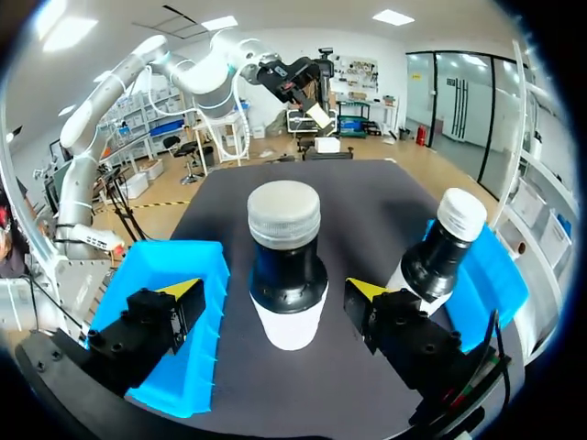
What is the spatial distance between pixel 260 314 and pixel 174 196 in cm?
231.9

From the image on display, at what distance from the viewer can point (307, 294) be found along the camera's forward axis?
12.0cm

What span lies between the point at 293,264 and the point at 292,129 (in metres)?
3.698

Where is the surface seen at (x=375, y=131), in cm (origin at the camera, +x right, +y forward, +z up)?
(200.3, 358.6, 180.5)

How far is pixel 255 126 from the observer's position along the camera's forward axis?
374.7 centimetres

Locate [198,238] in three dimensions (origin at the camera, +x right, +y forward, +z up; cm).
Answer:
(-17.2, 36.9, -4.9)

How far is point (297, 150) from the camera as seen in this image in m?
2.964

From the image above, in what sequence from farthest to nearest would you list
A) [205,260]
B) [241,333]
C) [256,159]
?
1. [256,159]
2. [205,260]
3. [241,333]

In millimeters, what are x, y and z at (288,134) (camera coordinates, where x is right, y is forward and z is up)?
(114, 3814, 1682)

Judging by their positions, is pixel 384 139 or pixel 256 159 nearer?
pixel 256 159

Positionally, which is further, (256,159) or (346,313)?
(256,159)

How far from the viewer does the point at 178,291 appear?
8.1 centimetres

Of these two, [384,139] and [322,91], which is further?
[384,139]

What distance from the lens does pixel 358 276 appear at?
0.279 meters

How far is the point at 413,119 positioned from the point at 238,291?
207.39 inches

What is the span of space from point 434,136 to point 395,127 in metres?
1.012

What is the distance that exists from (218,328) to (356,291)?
21.0 centimetres

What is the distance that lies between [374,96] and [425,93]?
4.242 ft

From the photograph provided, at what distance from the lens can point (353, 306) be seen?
92 millimetres

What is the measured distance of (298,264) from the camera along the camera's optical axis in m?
0.107

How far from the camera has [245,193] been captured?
0.496 meters

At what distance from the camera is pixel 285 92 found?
0.946 feet

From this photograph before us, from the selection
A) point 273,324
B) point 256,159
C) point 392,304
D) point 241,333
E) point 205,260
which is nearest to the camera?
point 392,304
